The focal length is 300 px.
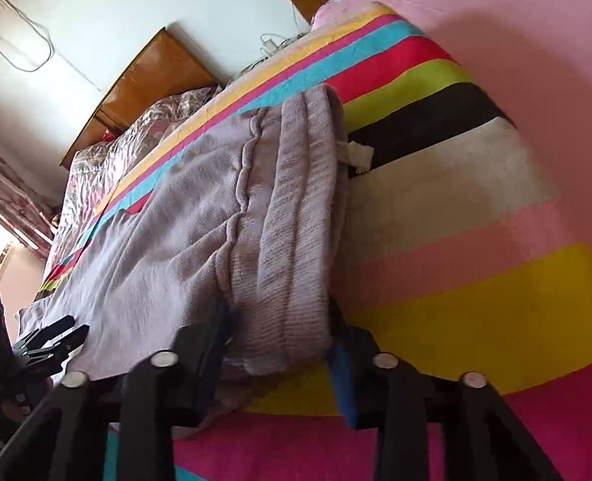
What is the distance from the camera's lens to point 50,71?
1.292 meters

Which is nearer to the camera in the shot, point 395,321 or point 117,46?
point 395,321

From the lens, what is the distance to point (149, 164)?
52.7 centimetres

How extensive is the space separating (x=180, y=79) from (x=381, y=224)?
5.676 feet

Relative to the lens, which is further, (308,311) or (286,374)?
(286,374)

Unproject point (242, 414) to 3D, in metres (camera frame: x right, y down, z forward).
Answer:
(-0.025, 0.086, 0.129)

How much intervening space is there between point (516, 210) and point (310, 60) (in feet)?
1.027

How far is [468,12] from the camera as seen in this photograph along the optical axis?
36.1 centimetres

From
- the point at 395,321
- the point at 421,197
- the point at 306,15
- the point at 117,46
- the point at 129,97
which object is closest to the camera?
the point at 395,321

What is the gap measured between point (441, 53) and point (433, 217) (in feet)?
0.535

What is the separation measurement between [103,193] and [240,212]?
1.851m

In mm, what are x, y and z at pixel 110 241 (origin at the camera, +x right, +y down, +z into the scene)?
(-262, 4, 372)

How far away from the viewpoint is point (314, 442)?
102mm

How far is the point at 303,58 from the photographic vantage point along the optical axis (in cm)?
34.0

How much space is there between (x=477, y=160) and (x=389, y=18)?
0.265 meters

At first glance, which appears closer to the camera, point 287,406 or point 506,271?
point 506,271

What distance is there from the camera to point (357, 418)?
66 millimetres

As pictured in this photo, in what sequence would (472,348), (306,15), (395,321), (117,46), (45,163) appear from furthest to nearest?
(45,163) > (117,46) > (306,15) > (395,321) > (472,348)

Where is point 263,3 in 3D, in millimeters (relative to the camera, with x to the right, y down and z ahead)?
(-139, -1175, 1157)

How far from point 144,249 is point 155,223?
2.1 cm

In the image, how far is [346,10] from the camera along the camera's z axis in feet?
2.442

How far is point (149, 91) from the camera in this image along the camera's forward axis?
1.488 m

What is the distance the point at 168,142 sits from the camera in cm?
52.6
